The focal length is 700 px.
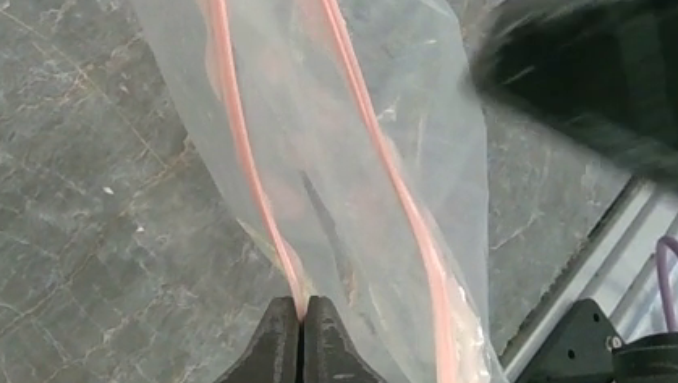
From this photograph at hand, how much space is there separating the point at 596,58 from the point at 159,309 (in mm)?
292

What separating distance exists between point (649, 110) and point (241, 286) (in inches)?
11.96

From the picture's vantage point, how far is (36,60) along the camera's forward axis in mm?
343

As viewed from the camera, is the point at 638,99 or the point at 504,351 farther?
the point at 504,351

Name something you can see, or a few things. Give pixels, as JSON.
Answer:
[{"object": "bag", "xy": [326, 113]}]

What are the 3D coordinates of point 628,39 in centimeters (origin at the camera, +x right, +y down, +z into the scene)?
(3.0, -1.6, 7.4)

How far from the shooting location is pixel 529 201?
0.501 metres

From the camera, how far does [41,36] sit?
13.71 inches

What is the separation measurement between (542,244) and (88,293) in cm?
31.4

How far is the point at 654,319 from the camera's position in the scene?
1.742 feet

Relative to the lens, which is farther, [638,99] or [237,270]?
[237,270]

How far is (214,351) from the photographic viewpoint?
0.343 meters

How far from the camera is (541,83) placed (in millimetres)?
80

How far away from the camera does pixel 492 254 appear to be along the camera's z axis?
1.524 ft

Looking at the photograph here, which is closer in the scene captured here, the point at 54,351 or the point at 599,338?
the point at 54,351

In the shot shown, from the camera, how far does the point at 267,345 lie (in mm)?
113

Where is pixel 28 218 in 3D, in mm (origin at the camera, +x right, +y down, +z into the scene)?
(-144, 13, 316)

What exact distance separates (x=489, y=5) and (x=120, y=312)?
369 millimetres
